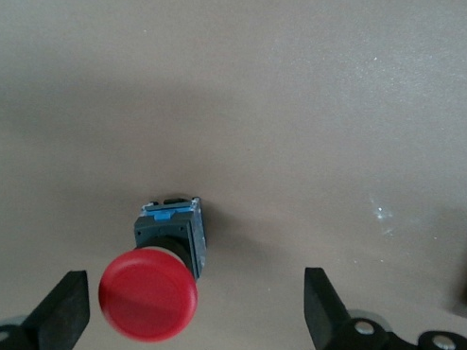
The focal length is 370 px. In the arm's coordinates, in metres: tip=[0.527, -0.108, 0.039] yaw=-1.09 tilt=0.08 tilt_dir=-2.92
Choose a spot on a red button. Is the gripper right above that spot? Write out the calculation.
Red button: pixel (147, 294)
Going straight down, the gripper lands at: (198, 278)
Offset right in the image ≈ -0.017 m
Offset up in the image ≈ 0.007 m, after correcting for the viewing angle (in raw pixels, the point is below the landing spot)
Image right, in the arm's axes = (cos(yaw), sin(yaw)) = (cos(-1.09), sin(-1.09)) = (0.462, -0.887)
Image up, in the arm's axes = (-sin(yaw), cos(yaw)) = (0.887, 0.462)
Move = offset right * image right + offset up * image up = -0.017 * (0.462, -0.887) + 0.007 * (0.887, 0.462) = (-0.002, 0.018) m
Goal = tip + move = (0.527, -0.108) + (-0.002, 0.018) = (0.525, -0.090) m
Distance to move = sqrt((-0.002)^2 + 0.018^2) = 0.018 m
Lined up (within 0.02 m)? 0.018 < 0.02, so yes
